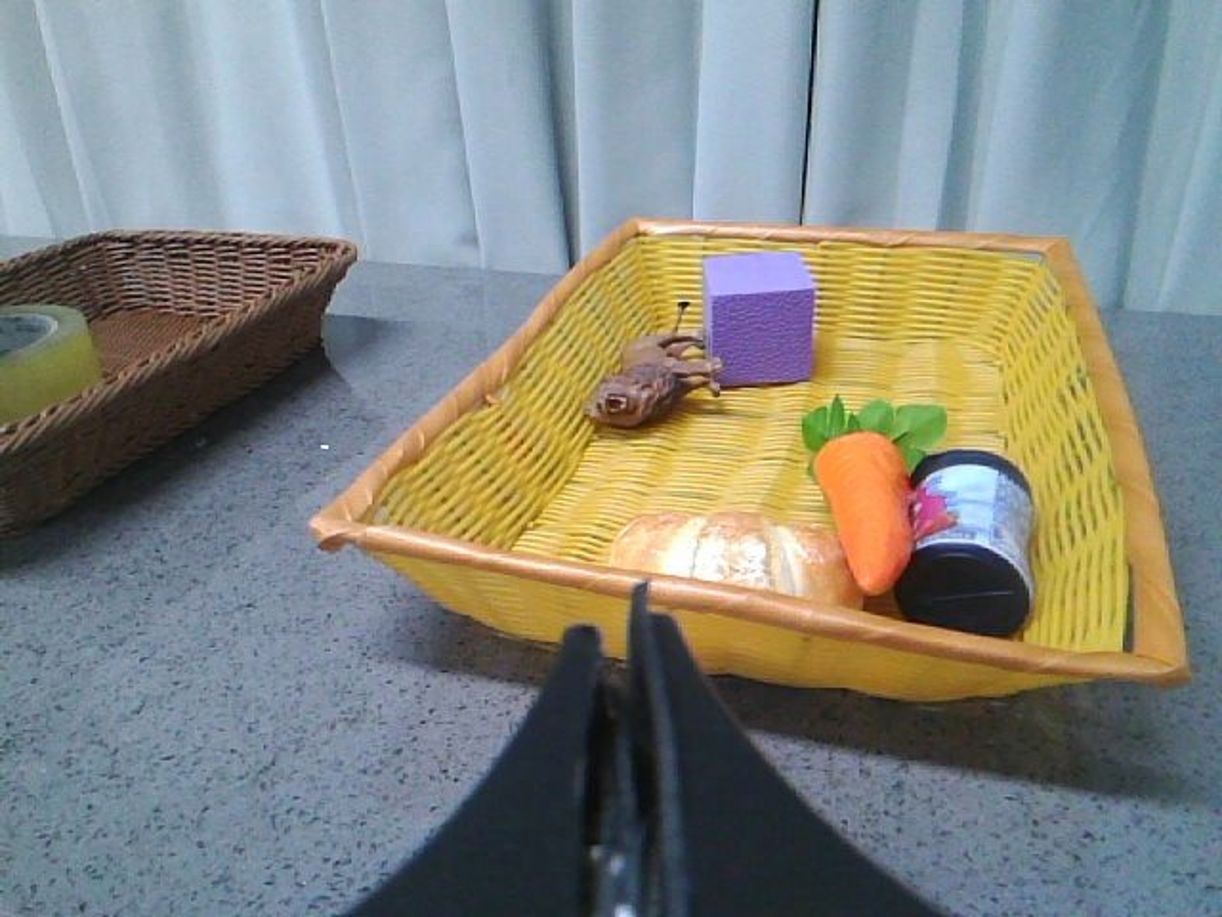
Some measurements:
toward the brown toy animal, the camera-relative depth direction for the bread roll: farther
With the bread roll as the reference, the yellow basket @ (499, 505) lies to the left in the picture.
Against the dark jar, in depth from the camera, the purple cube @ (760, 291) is farther.
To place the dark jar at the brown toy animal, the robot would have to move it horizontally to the left in the image.
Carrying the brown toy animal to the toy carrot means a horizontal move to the right in the frame.
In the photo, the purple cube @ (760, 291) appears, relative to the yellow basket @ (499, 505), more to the right.
